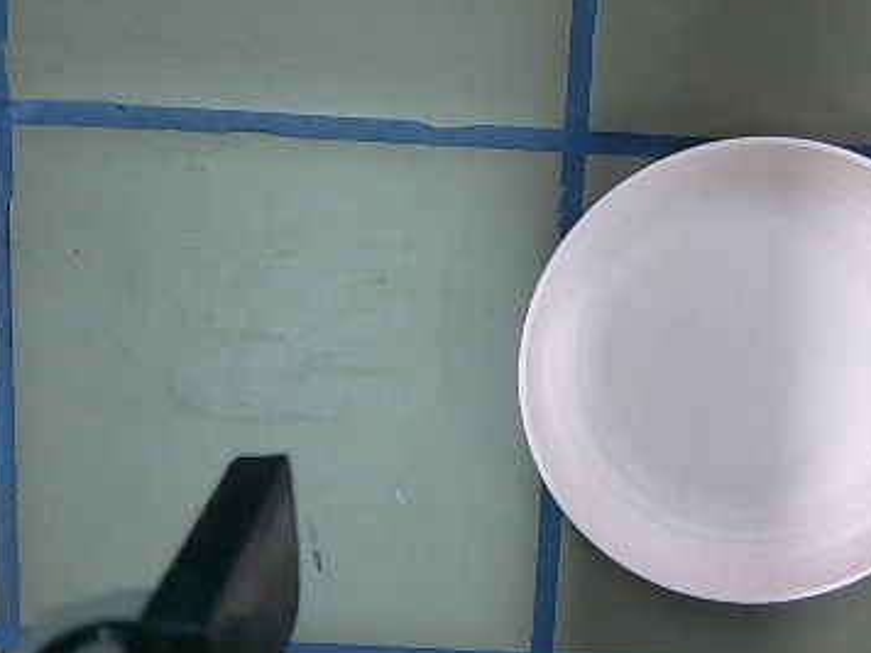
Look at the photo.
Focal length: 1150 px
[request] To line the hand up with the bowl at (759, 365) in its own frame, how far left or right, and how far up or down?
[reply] Right: 7.0 centimetres, down: 9.7 centimetres
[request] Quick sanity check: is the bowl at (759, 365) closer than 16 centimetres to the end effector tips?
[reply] No
